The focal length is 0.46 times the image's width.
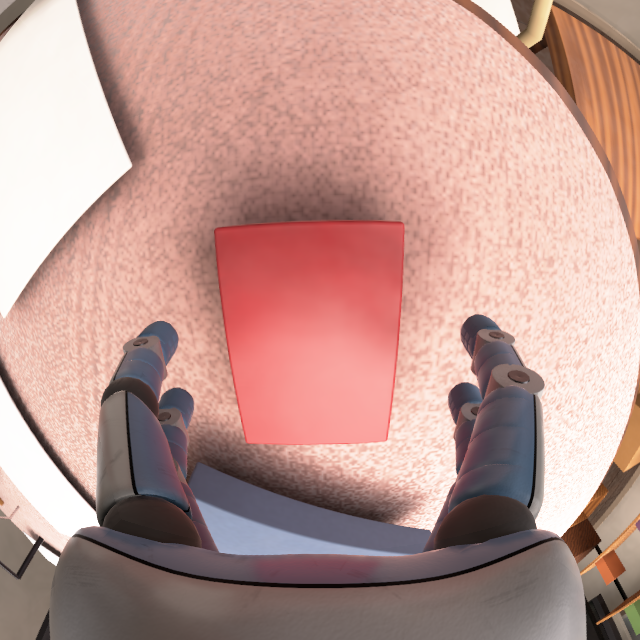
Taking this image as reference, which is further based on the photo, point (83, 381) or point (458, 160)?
point (83, 381)

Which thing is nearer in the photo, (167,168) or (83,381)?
(167,168)

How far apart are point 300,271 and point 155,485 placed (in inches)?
4.29

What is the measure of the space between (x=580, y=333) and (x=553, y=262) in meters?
0.083

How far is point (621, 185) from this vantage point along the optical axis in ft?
1.092

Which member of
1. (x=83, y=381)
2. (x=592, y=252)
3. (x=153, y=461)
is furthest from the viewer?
(x=83, y=381)

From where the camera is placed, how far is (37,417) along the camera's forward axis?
9.31 inches

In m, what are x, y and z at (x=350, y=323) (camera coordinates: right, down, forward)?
(0.015, 0.002, 0.144)

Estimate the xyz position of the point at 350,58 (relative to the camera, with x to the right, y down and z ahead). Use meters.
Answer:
(0.019, -0.163, 0.132)

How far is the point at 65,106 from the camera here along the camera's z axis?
0.113 meters

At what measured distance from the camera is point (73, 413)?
0.747 ft

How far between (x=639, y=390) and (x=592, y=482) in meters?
1.955

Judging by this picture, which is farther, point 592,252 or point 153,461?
point 592,252

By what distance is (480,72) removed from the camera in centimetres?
12.9

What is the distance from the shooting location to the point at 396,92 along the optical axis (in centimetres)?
14.0

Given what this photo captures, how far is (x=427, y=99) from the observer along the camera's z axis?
14.1cm

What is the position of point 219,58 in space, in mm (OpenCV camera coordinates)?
(-65, -170, 130)

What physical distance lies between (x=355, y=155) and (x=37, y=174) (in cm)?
23.6

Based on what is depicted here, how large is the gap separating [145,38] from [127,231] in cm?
15.4

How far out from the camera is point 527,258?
0.174 meters

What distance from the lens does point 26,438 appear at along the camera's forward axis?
0.230m

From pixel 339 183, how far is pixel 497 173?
109 mm

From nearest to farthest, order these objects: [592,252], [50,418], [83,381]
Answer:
[592,252]
[83,381]
[50,418]
